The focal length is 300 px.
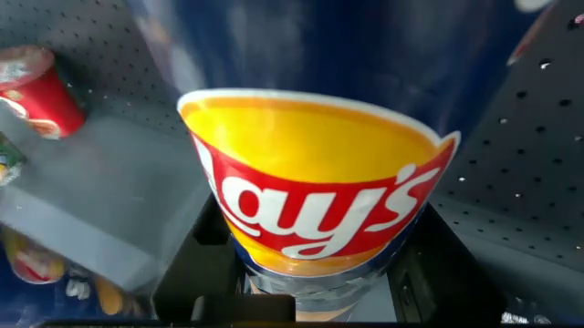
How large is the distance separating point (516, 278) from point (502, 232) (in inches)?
1.85

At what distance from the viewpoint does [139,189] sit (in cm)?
40.5

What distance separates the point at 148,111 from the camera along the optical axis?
16.70 inches

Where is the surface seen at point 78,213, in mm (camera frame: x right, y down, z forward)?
(-278, 65, 387)

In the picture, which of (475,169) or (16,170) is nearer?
(475,169)

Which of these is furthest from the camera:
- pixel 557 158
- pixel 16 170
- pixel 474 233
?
pixel 16 170

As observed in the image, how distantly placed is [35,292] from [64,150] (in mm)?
342

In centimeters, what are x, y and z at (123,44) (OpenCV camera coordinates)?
(-19.7, -14.2, 34.9)

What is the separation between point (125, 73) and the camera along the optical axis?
38.5 centimetres

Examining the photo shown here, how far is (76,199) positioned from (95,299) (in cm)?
24.3

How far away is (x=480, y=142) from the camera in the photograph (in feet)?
0.721

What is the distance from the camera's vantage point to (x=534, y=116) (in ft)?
0.627

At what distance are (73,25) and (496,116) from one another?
0.464 metres

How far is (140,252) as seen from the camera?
355mm

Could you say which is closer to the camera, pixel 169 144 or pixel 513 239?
pixel 513 239

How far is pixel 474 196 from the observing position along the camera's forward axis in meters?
0.256

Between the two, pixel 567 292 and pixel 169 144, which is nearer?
pixel 567 292

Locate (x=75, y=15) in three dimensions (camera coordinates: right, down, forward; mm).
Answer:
(-258, -179, 354)

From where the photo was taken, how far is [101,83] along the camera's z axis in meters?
0.422

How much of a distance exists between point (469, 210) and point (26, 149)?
576 mm

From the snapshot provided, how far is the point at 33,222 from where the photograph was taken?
0.378 metres

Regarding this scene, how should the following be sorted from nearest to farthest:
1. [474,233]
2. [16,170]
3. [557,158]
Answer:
1. [557,158]
2. [474,233]
3. [16,170]

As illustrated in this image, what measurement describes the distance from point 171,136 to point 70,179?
0.476ft
